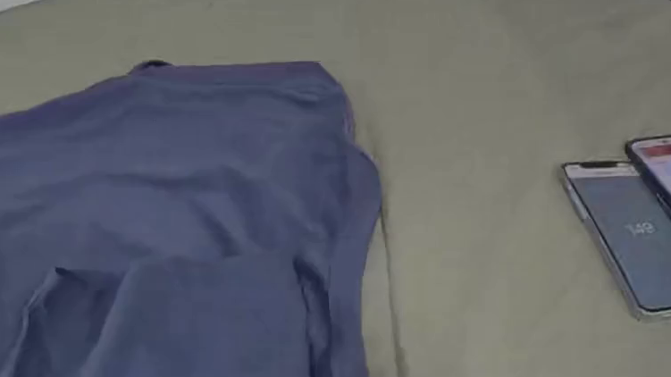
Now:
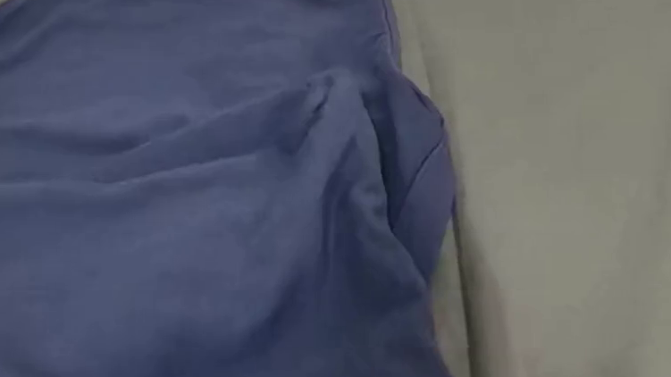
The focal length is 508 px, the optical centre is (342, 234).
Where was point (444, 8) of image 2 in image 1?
[385, 108]
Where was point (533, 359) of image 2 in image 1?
[424, 279]
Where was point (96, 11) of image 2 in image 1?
[160, 103]
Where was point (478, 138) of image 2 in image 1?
[399, 179]
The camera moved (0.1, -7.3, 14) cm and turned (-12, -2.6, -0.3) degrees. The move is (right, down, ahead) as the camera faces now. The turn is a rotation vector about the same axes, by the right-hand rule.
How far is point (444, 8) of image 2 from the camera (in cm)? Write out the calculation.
Same point in image 1: (385, 108)
Lens distortion: too large to triangulate
Depth: about 25.6 cm
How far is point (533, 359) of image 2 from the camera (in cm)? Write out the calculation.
Same point in image 1: (424, 279)
Lens distortion: too large to triangulate
Depth: about 14.6 cm
